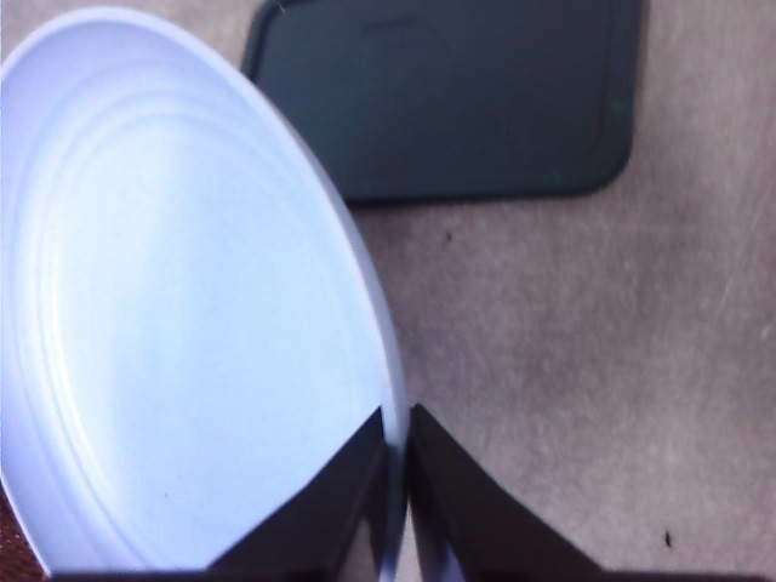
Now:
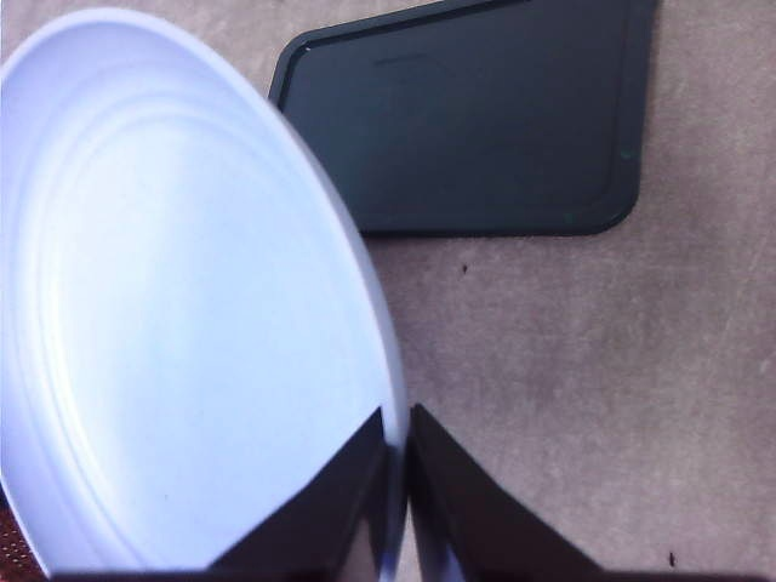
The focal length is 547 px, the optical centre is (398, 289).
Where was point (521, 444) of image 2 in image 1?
[509, 420]
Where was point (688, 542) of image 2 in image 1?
[685, 521]
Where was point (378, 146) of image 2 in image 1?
[356, 109]
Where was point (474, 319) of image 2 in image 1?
[459, 290]
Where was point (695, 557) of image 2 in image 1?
[692, 536]
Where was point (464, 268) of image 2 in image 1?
[449, 236]
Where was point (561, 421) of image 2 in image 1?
[551, 395]
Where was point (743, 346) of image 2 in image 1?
[744, 310]
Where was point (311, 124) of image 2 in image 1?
[286, 89]
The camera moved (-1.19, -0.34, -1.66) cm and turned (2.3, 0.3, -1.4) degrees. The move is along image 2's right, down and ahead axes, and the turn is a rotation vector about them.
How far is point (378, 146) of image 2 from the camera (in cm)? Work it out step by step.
Same point in image 1: (356, 109)
Lens distortion: small
Corrected for the turn = (356, 109) rotated by (-2.3, -0.3, 1.4) degrees = (358, 132)
Shift in x = 358 - 378 = -20 px
Pixels from centre = 358 - 398 = -40 px
Depth = (focal length × move right - pixels from centre × move ahead) / shift = (547 × (-1.19) - (-40) × (-1.66)) / (-20) = (-650.93 - 66.4) / (-20) = -717.33 / (-20) = 35.9 cm
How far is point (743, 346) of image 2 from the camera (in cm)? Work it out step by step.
Same point in image 1: (744, 310)
Lens distortion: small
Corrected for the turn = (744, 310) rotated by (-2.3, -0.3, 1.4) degrees = (740, 340)
Shift in y = 340 - 346 = -6 px, too small to triangulate
Depth by eye ≈ 23.3 cm
